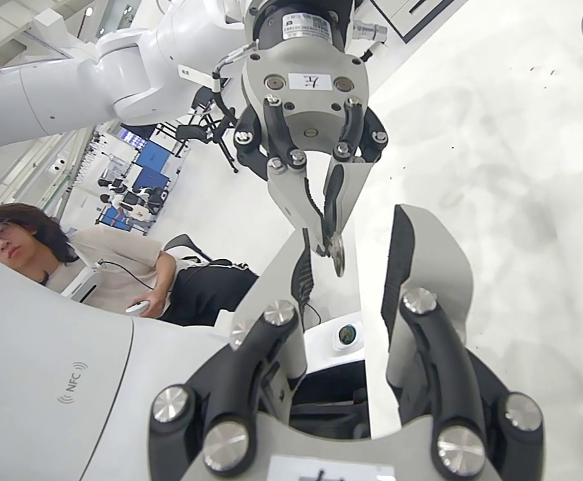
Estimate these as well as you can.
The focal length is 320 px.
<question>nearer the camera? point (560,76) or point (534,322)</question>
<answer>point (534,322)</answer>
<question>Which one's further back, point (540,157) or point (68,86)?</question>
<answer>point (68,86)</answer>
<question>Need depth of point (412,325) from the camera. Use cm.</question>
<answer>7.8</answer>
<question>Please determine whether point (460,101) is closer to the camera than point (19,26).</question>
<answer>Yes</answer>
